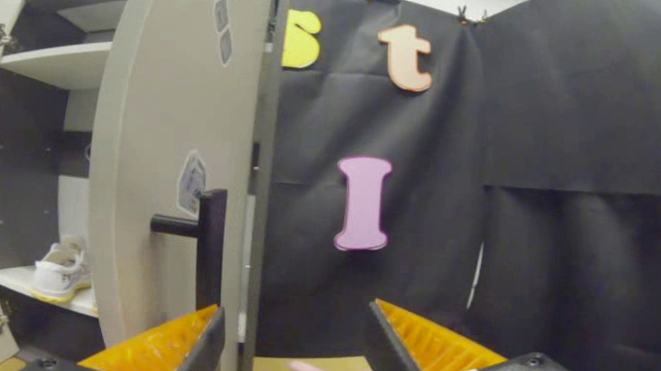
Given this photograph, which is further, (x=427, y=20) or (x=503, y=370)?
(x=427, y=20)

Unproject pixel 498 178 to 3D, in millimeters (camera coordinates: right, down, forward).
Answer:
(582, -29, 961)

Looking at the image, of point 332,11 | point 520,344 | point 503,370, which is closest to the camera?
point 503,370

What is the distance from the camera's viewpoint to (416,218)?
101.0 centimetres

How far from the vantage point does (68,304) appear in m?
0.320

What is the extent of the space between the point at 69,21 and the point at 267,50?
57.2 cm

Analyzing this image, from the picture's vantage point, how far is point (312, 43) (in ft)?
3.039

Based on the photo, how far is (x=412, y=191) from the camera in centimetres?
100.5

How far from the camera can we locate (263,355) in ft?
3.063

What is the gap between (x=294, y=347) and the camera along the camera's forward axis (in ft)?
3.128

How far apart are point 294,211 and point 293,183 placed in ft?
0.324

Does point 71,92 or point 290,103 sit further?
point 290,103

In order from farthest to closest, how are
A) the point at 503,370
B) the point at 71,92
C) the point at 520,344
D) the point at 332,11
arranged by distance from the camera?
the point at 332,11
the point at 520,344
the point at 71,92
the point at 503,370

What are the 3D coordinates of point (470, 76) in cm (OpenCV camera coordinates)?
(54.2, -45.9, 102.0)

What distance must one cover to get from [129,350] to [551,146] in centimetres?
101.0

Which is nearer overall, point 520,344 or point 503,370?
point 503,370

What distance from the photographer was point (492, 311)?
0.918 meters

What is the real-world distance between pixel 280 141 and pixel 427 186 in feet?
1.675

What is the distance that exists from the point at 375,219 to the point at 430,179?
0.791ft

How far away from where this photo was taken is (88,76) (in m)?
0.427

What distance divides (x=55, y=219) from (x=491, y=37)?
1539mm

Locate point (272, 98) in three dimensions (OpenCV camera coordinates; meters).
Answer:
(-0.068, -0.121, 0.361)

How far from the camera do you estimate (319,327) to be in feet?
3.169
